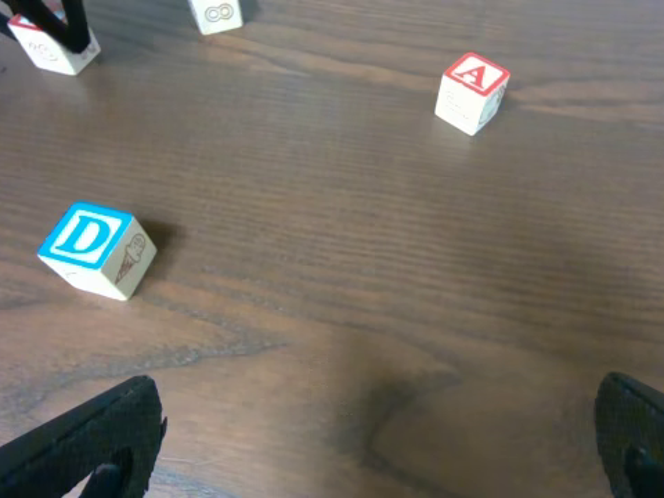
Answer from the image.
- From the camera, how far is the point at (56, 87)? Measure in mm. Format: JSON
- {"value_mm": 296}
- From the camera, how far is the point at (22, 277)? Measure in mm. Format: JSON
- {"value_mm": 227}
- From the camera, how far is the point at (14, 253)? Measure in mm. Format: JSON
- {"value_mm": 234}
